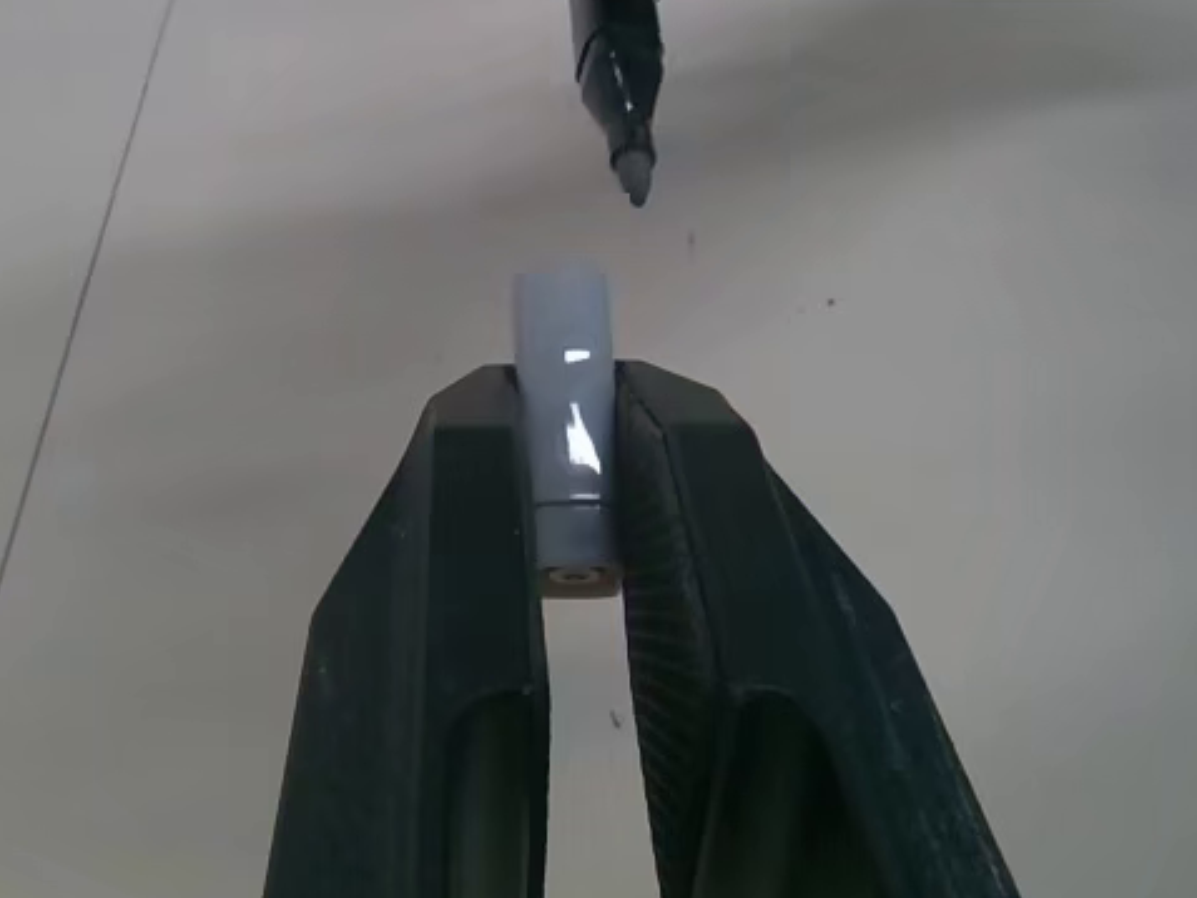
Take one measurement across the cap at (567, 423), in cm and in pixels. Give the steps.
True span ≈ 3.2 cm
Edges: (559, 267), (577, 597)
Span in the image = √((577 − 559)² + (597 − 267)²) = 330 px
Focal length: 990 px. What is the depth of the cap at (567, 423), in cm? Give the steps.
Depth = focal length × true span / span in the image = 990 × 3.2 / 330 = 9.6 cm
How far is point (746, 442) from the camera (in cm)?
7.7
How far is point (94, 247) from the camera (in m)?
0.31
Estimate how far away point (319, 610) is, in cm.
6.7
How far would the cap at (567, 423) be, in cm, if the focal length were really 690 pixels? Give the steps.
Depth = focal length × true span / span in the image = 690 × 3.2 / 330 = 6.7 cm
